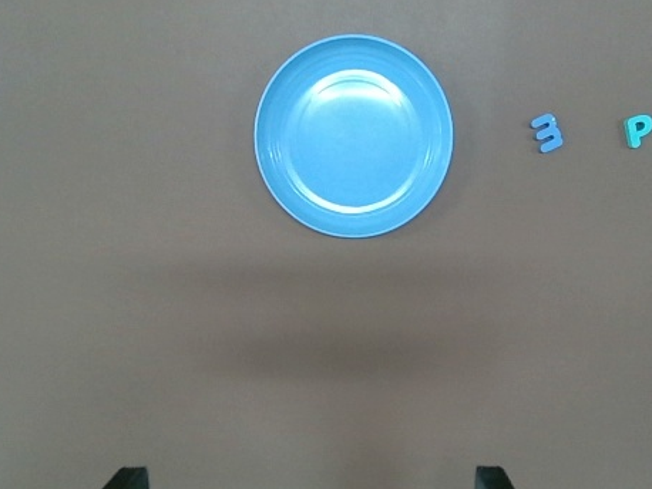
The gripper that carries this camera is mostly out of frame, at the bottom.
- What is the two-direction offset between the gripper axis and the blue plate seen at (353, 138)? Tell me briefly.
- Shift 0.6 in to the right and 6.4 in up.
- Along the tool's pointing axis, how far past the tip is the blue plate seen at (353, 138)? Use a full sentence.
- For the fingertips to be even with the blue plate seen at (353, 138), the arm must advance 16.4 in.
